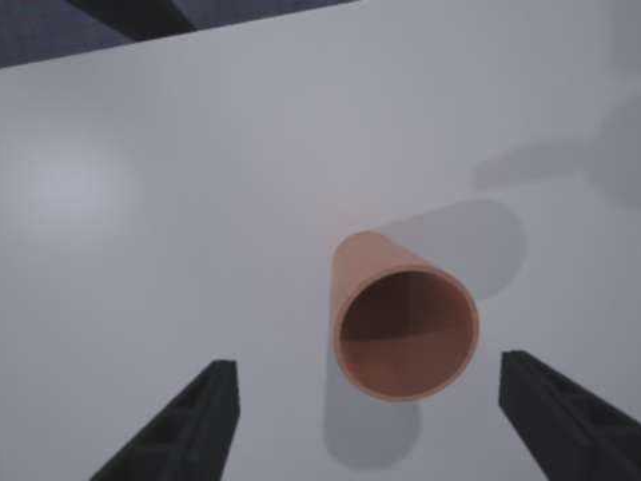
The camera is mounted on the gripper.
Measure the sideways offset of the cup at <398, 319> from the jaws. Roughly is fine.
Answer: Right: 37 millimetres
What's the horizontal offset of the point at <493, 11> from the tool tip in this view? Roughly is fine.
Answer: Right: 102 millimetres
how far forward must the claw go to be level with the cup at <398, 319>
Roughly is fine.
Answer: 167 millimetres
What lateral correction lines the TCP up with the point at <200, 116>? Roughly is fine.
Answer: Left: 88 millimetres
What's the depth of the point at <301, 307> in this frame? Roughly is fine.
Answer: 321 millimetres
